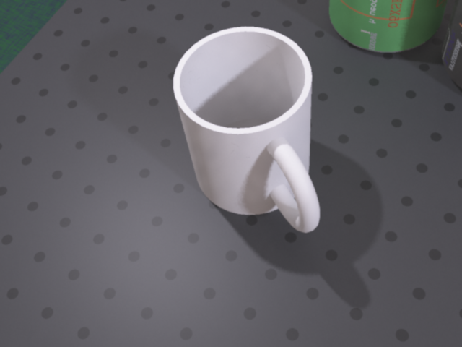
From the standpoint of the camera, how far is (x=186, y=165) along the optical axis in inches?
14.54

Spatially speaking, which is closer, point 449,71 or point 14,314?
point 14,314

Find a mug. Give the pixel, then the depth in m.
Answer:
(249, 97), 0.360 m

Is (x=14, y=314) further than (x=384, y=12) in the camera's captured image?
No

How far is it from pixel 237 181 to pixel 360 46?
0.467 feet

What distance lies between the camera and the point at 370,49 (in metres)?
0.40

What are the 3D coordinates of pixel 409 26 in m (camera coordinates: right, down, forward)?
(0.108, -0.089, 0.377)

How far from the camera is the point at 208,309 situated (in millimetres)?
321

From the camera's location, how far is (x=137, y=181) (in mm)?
367

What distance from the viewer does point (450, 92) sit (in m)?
0.38

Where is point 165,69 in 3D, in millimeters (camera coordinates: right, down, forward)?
(-43, -69, 411)

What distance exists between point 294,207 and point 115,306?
0.11 meters

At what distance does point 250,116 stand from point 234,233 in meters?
0.08

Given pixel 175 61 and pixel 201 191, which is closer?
pixel 201 191

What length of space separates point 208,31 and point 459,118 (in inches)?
6.84

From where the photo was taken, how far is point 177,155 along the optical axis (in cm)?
37.4

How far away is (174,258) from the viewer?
338mm

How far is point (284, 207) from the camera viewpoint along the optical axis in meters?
0.32
